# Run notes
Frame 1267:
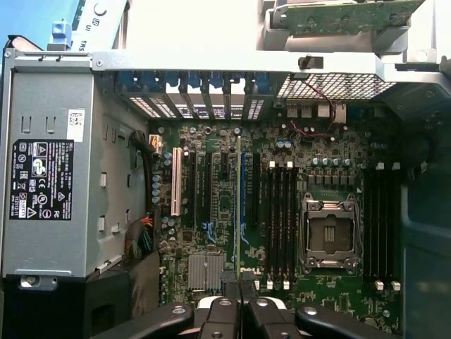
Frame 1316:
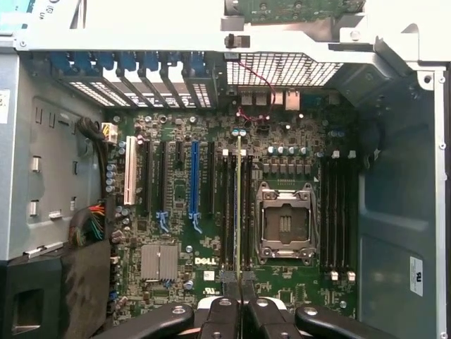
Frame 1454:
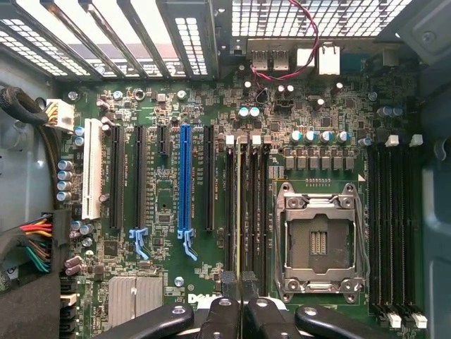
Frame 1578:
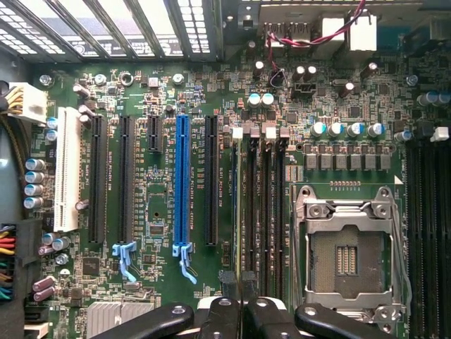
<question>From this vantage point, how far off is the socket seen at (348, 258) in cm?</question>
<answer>19.3 cm</answer>
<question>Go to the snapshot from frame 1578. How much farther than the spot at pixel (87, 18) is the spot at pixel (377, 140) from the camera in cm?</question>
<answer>4.2 cm</answer>
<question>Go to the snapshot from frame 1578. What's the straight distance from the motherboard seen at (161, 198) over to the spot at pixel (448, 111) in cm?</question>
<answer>21.8 cm</answer>
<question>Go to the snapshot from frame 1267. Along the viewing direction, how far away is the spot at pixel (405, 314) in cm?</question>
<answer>34.4 cm</answer>
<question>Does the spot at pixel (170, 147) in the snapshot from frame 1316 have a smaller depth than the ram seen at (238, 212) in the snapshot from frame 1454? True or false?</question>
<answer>False</answer>
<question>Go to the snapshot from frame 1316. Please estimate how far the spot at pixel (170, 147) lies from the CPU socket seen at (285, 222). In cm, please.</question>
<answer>17.6 cm</answer>
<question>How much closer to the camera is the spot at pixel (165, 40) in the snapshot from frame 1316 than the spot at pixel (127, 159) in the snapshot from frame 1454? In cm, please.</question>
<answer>3.7 cm</answer>
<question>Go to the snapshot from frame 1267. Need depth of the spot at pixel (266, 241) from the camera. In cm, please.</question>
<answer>35.7 cm</answer>
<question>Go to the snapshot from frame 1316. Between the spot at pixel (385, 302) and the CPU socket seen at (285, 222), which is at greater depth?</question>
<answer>The CPU socket seen at (285, 222)</answer>
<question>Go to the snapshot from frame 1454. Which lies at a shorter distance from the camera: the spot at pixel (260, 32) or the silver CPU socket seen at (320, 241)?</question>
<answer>The spot at pixel (260, 32)</answer>
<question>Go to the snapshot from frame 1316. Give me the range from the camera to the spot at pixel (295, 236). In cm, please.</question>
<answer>34.9 cm</answer>
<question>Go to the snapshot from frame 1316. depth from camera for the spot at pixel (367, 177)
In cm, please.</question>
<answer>33.8 cm</answer>
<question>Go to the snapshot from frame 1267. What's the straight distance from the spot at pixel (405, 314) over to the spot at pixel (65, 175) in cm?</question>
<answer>41.3 cm</answer>
